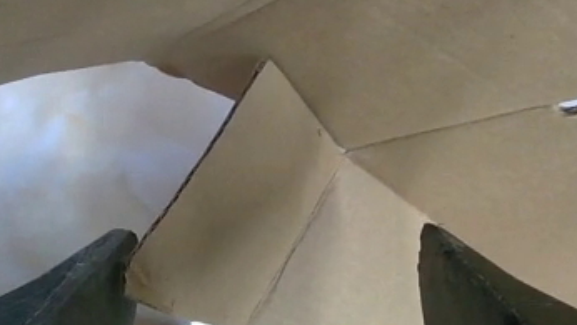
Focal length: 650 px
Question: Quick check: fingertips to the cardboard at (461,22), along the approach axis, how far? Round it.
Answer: For the fingertips to be even with the cardboard at (461,22), the arm must advance 2cm.

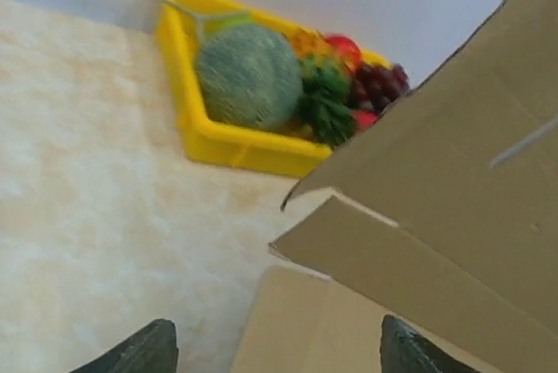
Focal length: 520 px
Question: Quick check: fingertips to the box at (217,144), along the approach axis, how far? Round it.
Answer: For the fingertips to be even with the box at (217,144), the arm must advance 35cm.

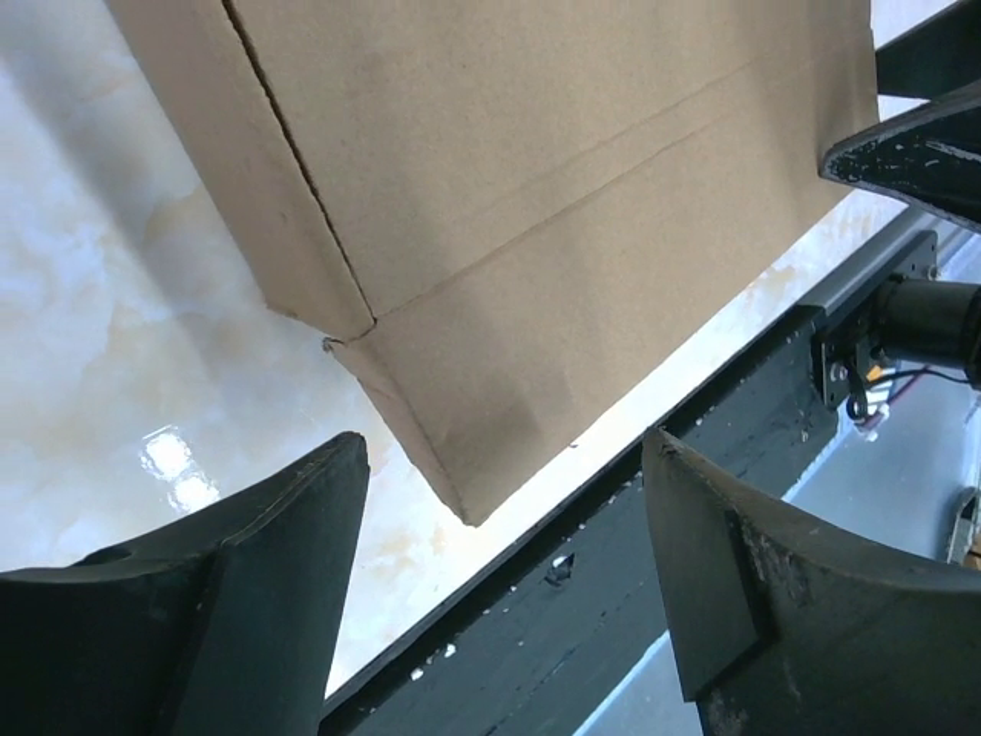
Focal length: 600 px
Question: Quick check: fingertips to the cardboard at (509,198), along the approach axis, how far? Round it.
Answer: For the fingertips to be even with the cardboard at (509,198), the arm must advance 4cm.

